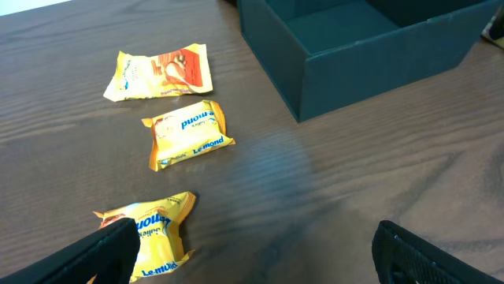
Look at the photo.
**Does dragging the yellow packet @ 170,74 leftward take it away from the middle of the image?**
yes

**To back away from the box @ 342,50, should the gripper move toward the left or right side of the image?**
left

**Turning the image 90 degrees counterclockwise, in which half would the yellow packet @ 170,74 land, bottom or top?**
bottom

